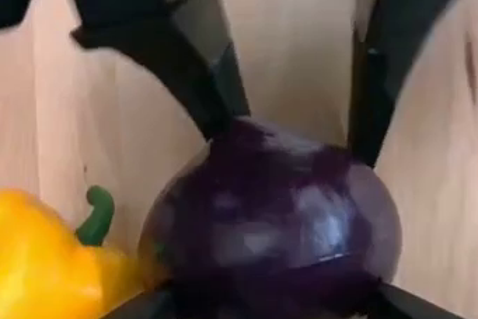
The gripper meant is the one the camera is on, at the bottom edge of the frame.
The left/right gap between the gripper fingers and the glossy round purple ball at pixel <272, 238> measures 3 mm to the left.
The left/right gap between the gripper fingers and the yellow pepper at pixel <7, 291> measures 69 mm to the left.
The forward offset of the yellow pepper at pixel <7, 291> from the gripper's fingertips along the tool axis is 11 mm.
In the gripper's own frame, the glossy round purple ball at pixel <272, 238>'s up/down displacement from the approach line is 26 mm up.
